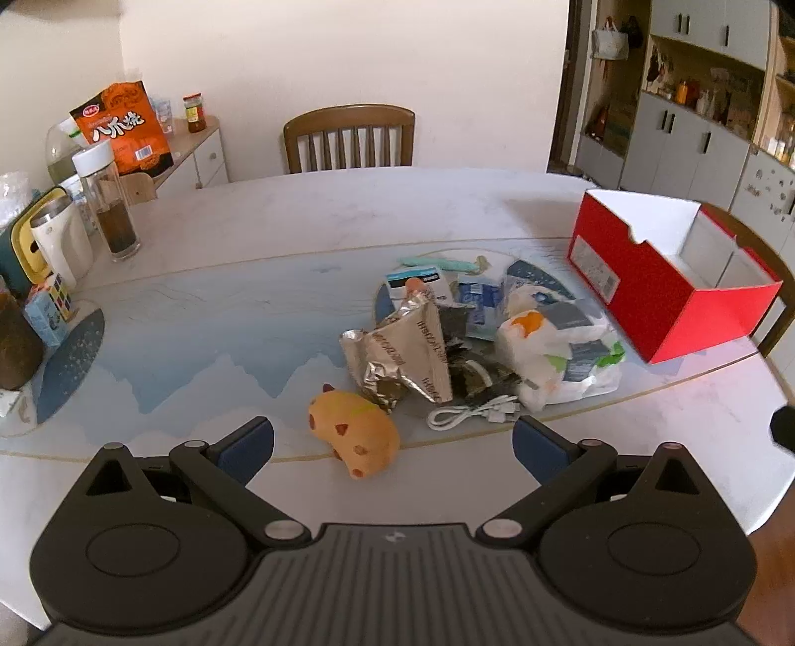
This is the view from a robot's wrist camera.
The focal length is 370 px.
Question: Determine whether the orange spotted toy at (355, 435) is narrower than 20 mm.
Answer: no

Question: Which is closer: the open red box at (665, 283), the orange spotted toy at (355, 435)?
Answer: the orange spotted toy

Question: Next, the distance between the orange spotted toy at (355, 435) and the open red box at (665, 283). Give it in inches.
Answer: 13.7 in

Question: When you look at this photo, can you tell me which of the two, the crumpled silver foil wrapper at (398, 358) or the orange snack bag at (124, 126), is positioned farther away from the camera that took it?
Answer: the orange snack bag

